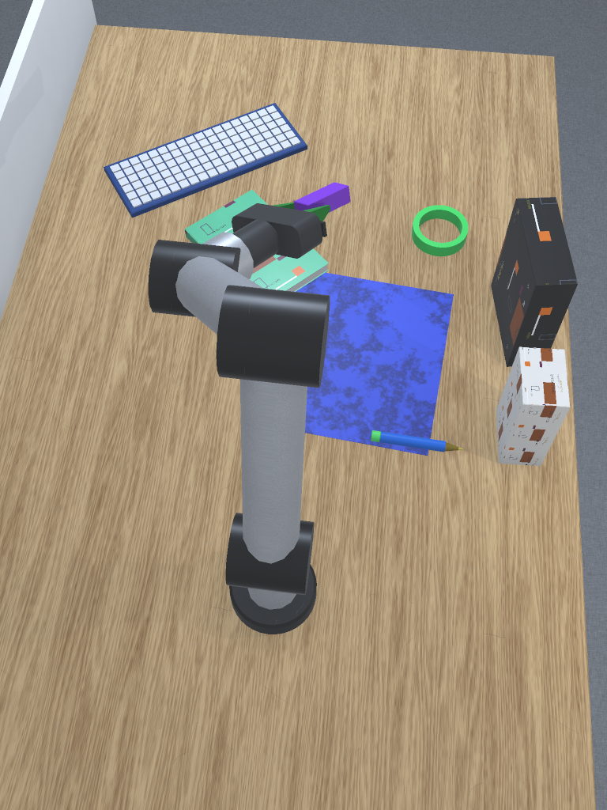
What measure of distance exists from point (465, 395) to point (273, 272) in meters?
0.39

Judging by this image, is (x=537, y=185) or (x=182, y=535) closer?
(x=182, y=535)

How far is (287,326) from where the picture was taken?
0.89 metres

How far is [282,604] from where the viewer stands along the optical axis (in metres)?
1.27

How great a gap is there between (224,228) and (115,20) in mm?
1775

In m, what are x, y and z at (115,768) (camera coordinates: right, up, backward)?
(-0.243, -0.470, -1.207)

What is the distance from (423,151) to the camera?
1.76 m

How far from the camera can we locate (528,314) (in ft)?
4.57

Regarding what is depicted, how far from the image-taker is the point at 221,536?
53.90 inches

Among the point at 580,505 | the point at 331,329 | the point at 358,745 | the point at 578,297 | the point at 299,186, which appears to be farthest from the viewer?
the point at 578,297

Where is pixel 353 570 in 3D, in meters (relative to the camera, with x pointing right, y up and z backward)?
(0.072, -0.238, -1.344)

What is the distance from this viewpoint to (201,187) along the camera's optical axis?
5.579 feet

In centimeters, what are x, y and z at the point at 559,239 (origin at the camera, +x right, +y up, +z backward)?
(37.7, 24.4, -137.5)

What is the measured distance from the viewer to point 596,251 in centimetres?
257.9

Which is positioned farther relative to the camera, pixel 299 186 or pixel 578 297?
pixel 578 297

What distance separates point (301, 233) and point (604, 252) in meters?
1.60

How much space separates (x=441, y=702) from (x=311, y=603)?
0.22m

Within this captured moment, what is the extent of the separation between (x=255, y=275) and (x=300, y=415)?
0.65 meters

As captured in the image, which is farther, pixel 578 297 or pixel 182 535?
pixel 578 297

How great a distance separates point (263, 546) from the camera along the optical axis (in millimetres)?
1126

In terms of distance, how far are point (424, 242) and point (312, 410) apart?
37.8 centimetres

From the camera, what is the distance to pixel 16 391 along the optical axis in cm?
149.2

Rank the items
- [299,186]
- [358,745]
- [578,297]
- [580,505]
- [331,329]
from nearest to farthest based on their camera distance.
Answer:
[358,745] → [331,329] → [299,186] → [580,505] → [578,297]
